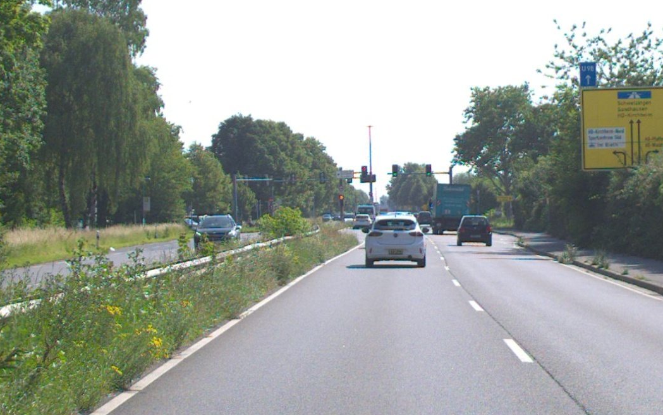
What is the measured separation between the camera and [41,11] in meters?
64.7

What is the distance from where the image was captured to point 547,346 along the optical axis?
25443 millimetres

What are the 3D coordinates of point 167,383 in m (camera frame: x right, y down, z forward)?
(-1.47, 1.57, 19.53)

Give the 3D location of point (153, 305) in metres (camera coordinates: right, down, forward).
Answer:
(-1.84, 1.01, 22.51)

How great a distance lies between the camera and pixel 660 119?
78715mm

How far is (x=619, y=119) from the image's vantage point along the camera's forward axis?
3104 inches

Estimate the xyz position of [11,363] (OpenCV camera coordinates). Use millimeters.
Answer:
(-2087, 1011, 14212)

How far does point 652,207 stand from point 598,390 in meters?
54.6

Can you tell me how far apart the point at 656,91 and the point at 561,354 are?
55638mm

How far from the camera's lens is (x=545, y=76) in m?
79.2

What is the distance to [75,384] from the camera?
1619cm

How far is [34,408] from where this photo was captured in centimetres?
1465

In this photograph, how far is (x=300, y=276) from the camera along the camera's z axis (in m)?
45.8

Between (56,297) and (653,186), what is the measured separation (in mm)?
53593

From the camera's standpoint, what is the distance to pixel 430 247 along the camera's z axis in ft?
195
